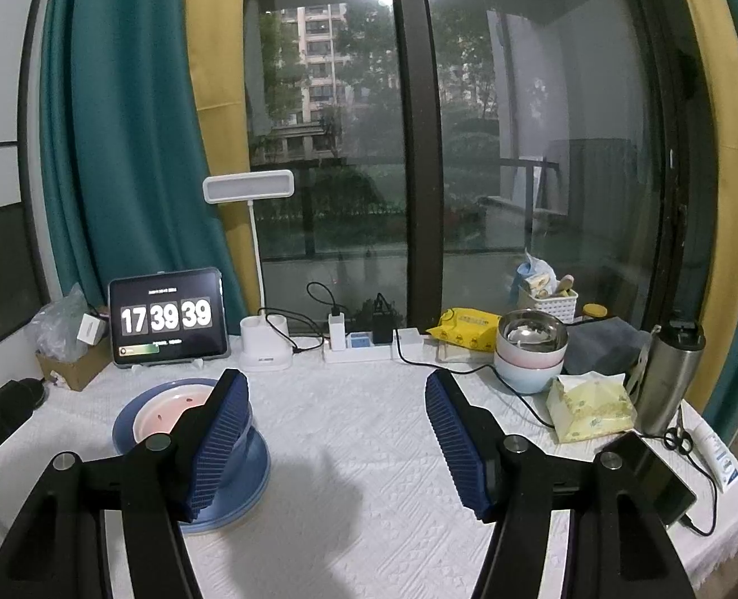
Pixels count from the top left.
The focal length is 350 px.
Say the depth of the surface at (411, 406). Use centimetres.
51.1 cm.
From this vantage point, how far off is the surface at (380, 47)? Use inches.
24.4 in.
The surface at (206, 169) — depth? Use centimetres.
53.0 cm.
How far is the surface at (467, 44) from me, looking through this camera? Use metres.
0.594 m.
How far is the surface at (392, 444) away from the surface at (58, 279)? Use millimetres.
749 mm.
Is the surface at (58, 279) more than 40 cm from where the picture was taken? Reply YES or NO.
YES.
